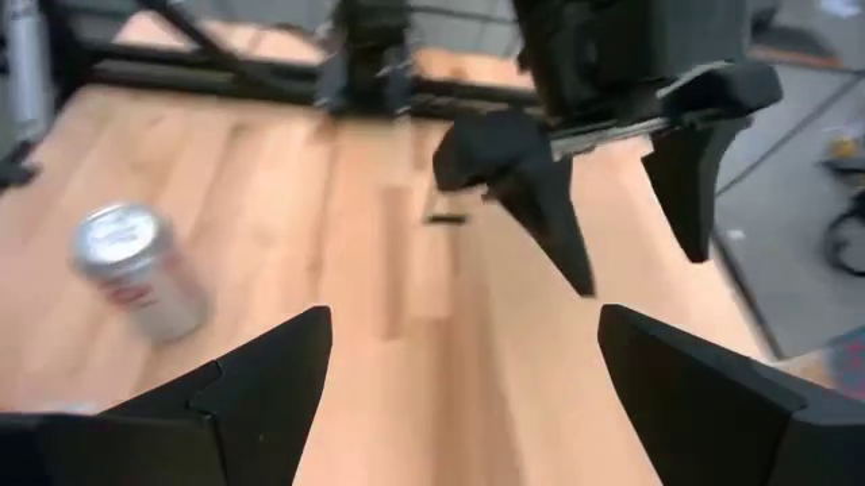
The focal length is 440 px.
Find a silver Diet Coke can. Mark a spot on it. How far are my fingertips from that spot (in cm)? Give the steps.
Where the fingertips would meet: pixel (471, 320), depth ≈ 10.9 cm
Silver Diet Coke can: pixel (130, 262), depth ≈ 30.1 cm
Ahead = object depth - fingertip depth = 30.1 - 10.9 = 19.2 cm
Right of the fingertips ≈ -21.7 cm
Down from the fingertips ≈ -0.7 cm
Straight-line distance = √(ahead² + right² + down²) = √(19.2² + (-21.7)² + (-0.7)²) = 29.0 cm
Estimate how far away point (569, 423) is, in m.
0.404
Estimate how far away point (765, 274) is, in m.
1.653
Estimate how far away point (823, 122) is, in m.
2.397
